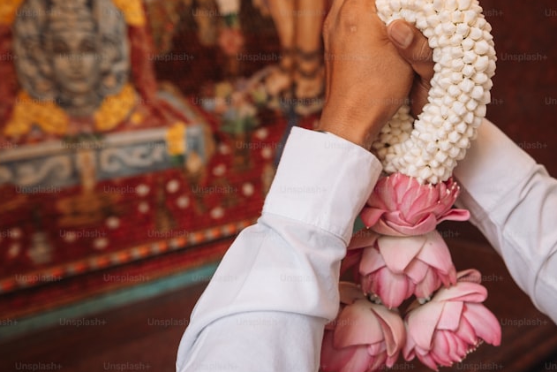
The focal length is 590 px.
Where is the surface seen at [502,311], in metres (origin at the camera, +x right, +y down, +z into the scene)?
(0.48, 0.27, 1.26)

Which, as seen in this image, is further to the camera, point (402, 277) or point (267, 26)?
point (267, 26)

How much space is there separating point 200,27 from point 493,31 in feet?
2.64

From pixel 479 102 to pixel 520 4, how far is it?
131 centimetres

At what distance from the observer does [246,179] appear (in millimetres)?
1639

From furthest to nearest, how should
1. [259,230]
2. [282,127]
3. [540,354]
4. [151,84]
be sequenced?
[282,127] → [151,84] → [540,354] → [259,230]

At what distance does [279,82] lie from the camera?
5.45 ft

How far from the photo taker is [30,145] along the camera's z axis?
1264mm

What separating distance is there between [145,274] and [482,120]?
3.58ft

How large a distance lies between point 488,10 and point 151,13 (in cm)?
97

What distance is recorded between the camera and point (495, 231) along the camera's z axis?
628 mm

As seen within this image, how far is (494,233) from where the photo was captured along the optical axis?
0.63 meters

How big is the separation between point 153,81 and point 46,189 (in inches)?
13.5

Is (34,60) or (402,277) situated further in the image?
(34,60)

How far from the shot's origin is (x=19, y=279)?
50.9 inches

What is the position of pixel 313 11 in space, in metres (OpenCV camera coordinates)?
(0.10, -0.50, 1.69)

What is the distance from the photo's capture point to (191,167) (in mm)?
1521

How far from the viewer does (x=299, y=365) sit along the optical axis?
17.7 inches

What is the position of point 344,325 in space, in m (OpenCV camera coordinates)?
(0.06, 0.13, 0.55)

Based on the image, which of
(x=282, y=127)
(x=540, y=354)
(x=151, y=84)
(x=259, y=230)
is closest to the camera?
(x=259, y=230)

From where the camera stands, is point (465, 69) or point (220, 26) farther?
point (220, 26)

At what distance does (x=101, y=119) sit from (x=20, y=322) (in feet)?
1.53

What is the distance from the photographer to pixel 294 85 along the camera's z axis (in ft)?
5.55
